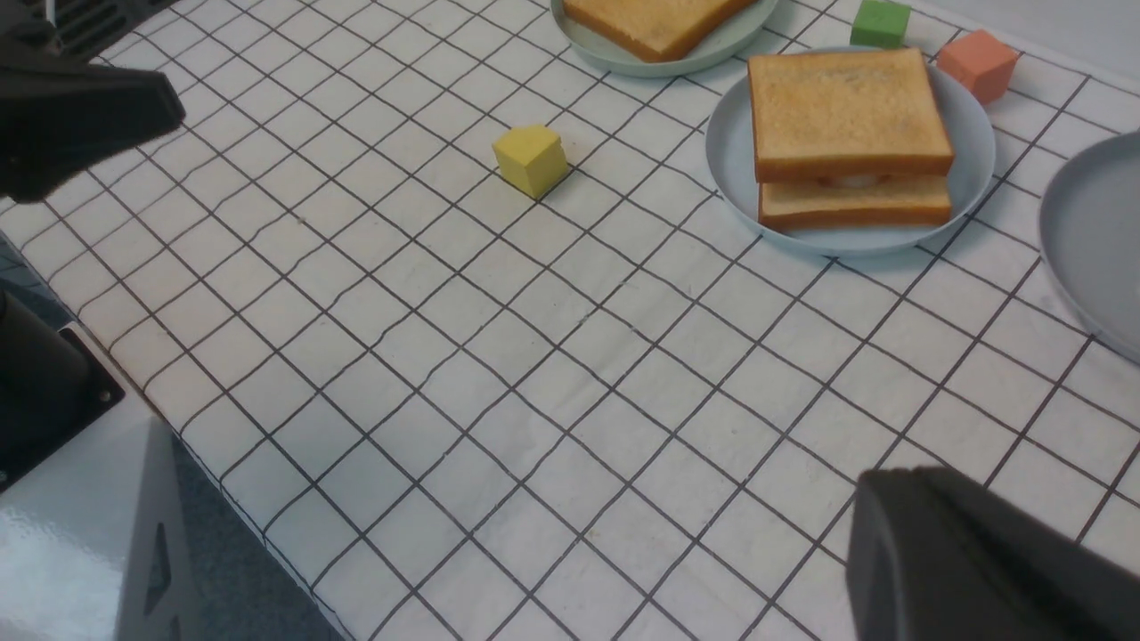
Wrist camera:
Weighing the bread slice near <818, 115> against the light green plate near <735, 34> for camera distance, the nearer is the bread slice.
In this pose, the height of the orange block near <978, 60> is 3.3 centimeters.
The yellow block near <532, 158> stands 3.4 centimeters high.
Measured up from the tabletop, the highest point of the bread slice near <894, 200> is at 2.3 centimeters.
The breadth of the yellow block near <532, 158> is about 4.8 centimeters.
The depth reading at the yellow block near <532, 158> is 55.7 centimeters.
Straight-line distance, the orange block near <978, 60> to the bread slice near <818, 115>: 12.4 centimeters.
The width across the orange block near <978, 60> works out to 4.8 centimeters.
